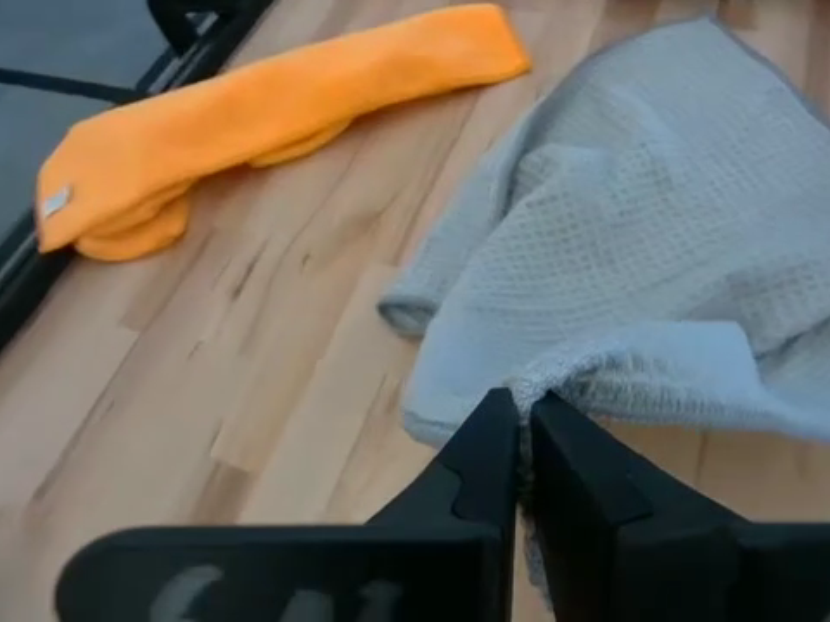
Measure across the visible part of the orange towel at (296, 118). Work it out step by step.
Physical size: about 38.5 cm
Edges: (36, 218), (516, 34)
Apparent size = sqrt((516 - 36)^2 + (218 - 34)^2) = 514 px
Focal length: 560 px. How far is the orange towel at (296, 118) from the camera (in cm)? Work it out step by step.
Depth = focal length * physical size / apparent size = 560 * 38.5 / 514 = 41.9 cm
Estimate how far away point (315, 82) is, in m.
0.415
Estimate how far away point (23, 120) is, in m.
1.958
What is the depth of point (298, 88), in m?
0.415
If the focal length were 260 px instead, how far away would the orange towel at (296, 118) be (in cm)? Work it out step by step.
Depth = focal length * physical size / apparent size = 260 * 38.5 / 514 = 19.5 cm
